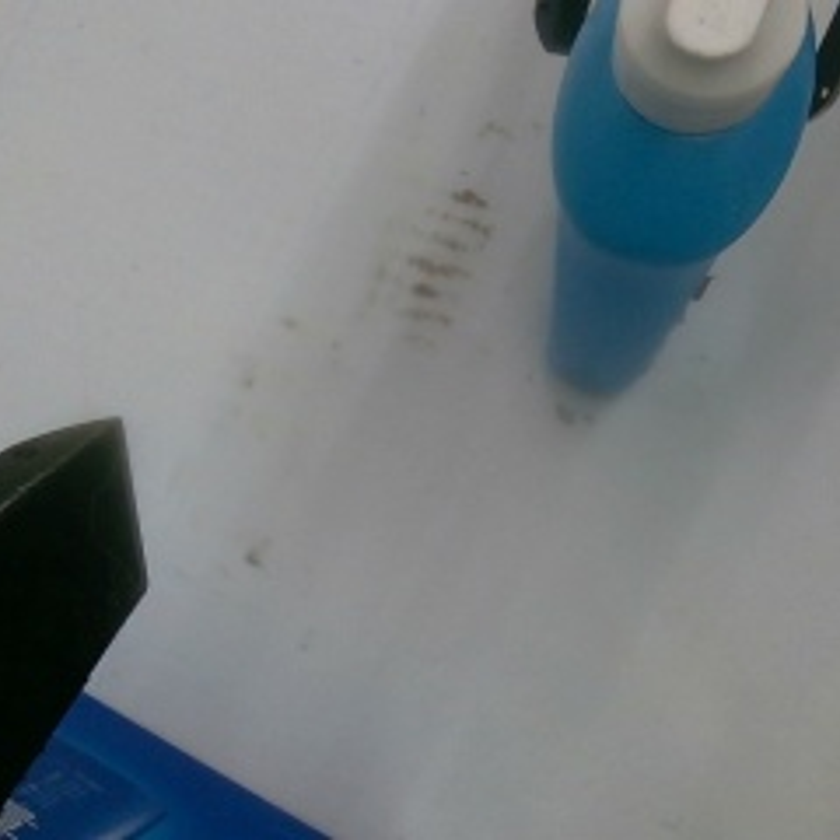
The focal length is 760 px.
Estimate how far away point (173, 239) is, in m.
0.347
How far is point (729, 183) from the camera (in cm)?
15.5
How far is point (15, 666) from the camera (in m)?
0.071
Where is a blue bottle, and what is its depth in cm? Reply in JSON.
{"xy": [687, 82], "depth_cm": 13.2}
